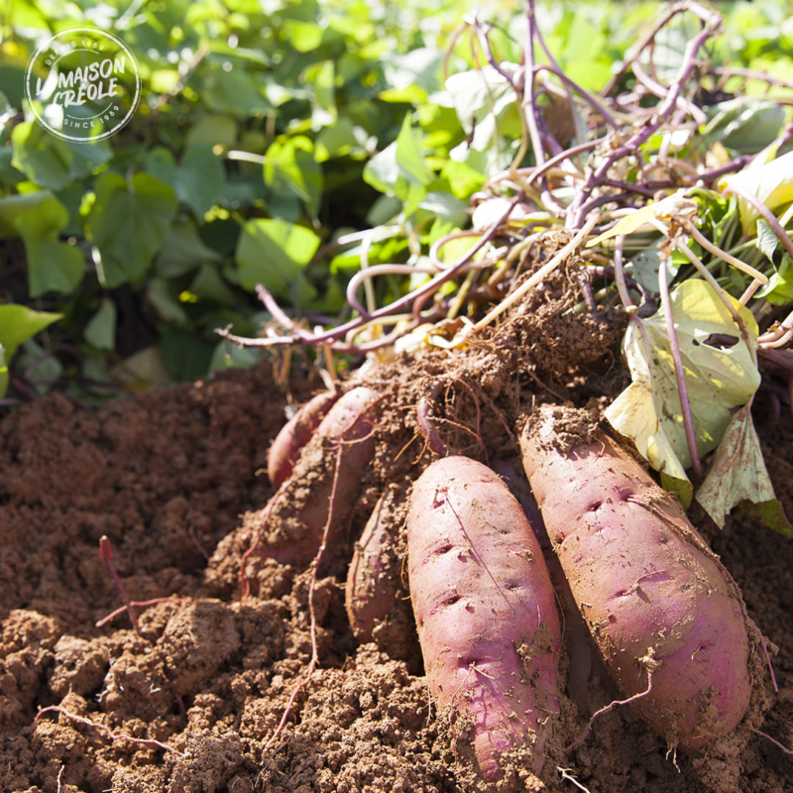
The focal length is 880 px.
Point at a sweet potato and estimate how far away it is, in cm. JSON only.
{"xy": [642, 582], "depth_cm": 39.6}
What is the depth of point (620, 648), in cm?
39.6
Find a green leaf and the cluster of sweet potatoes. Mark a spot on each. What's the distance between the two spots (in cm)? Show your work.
Green leaf: at (703, 374), depth ≈ 43.4 cm
Cluster of sweet potatoes: at (513, 589), depth ≈ 40.7 cm
Gap across the image ≈ 13.9 cm
Depth gap = 43.4 − 40.7 = 2.7 cm
Straight-line distance = √(gap across the image² + depth gap²) = √(13.9² + 2.7²) = 14.2 cm
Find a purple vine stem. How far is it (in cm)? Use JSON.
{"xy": [379, 311], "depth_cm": 51.8}
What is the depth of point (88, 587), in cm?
50.5
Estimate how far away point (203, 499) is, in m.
0.56
